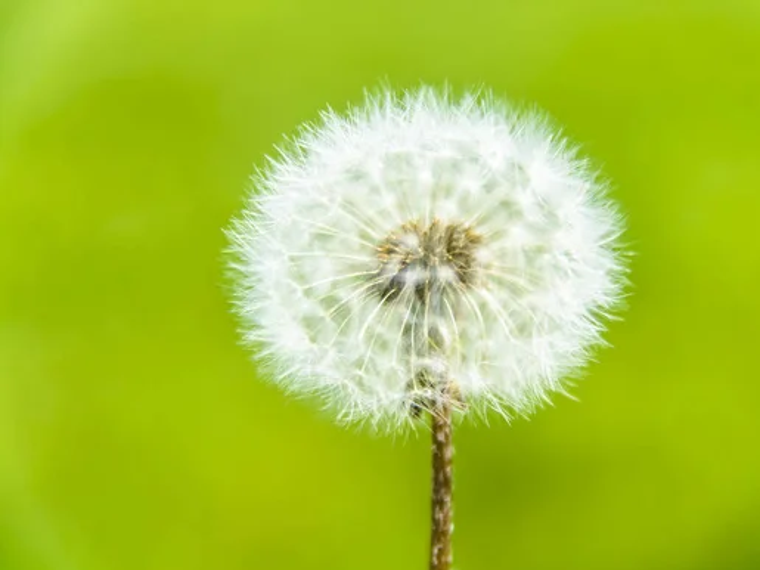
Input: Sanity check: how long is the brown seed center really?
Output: 0.5 inches
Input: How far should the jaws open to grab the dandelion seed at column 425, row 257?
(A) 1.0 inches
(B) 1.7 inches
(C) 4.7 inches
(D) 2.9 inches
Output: B
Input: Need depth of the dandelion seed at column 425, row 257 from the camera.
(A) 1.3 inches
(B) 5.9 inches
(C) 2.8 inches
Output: B
